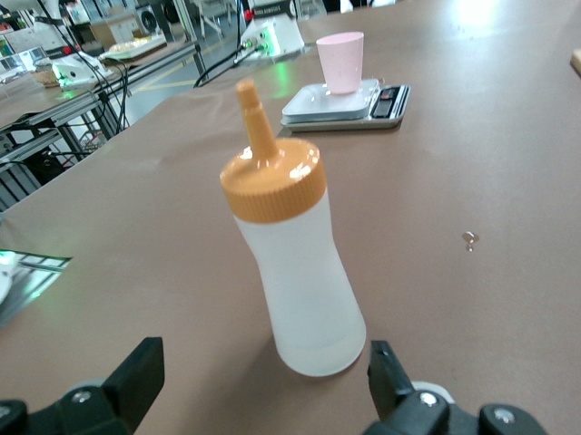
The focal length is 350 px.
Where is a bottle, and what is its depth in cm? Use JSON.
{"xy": [275, 181], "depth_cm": 16.1}
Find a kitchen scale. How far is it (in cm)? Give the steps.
Position in the image: (374, 108)
Edges: (285, 107), (406, 103)
Apparent size = sqrt((406 - 285)**2 + (107 - 103)**2) = 121 px
True size ~ 19.8 cm
Depth = focal length * true size / apparent size = 350 * 19.8 / 121 = 57.3 cm
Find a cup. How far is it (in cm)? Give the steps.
Position in the image: (339, 49)
Edges: (339, 33), (339, 93)
Apparent size = 93 - 33 = 60 px
True size ~ 9.8 cm
Depth = focal length * true size / apparent size = 350 * 9.8 / 60 = 57.2 cm
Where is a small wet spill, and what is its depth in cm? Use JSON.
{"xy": [470, 237], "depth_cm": 32.7}
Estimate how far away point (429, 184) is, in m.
0.407
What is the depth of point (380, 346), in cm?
13.8
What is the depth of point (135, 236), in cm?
44.7
